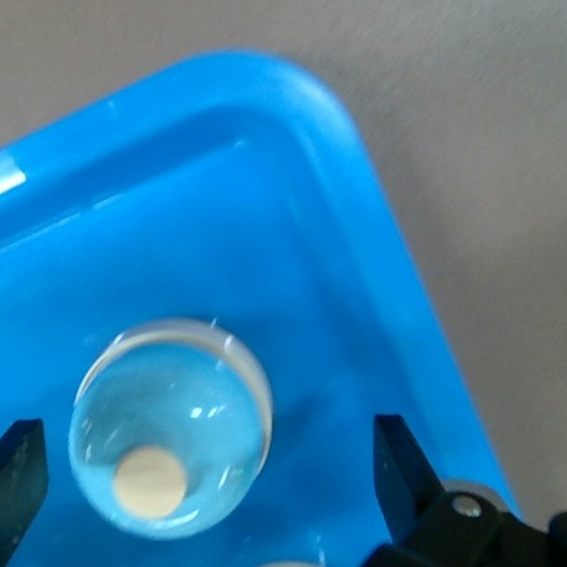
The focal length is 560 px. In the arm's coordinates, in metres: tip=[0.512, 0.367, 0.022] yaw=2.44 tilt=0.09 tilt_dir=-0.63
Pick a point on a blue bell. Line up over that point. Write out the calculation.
Blue bell: at (170, 443)
Where the gripper would land: (209, 426)
Error right in the picture ≈ -0.010 m
Error up in the picture ≈ -0.002 m
Picture right, in the arm's axes = (cos(yaw), sin(yaw)) = (cos(2.44), sin(2.44)) = (-0.764, 0.645)
Picture up, in the arm's axes = (-sin(yaw), cos(yaw)) = (-0.645, -0.764)
Move = error right · picture right + error up · picture up = -0.010 · (-0.764, 0.645) + (-0.002) · (-0.645, -0.764) = (0.009, -0.005) m
Target = tip + move = (0.512, 0.367) + (0.009, -0.005) = (0.521, 0.362) m
Distance to move = √(0.009² + (-0.005)²) = 0.010 m
Lined up already (within 0.02 m)? 0.010 < 0.02, so yes
